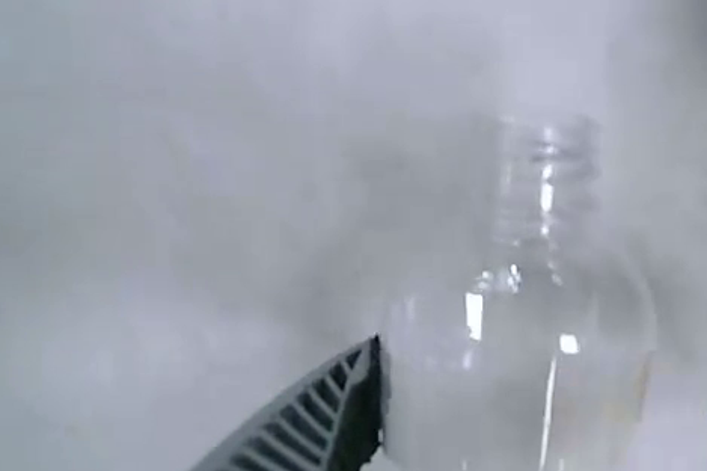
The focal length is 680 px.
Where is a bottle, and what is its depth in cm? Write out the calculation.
Pixel: (519, 335)
Edge pixels: (391, 365), (645, 365)
Apparent size = 645 - 391 = 254 px
Physical size: about 4.7 cm
Distance = focal length * physical size / apparent size = 680 * 4.7 / 254 = 12.6 cm
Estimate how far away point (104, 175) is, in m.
0.119
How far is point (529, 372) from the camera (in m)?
0.123
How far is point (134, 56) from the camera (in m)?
0.112
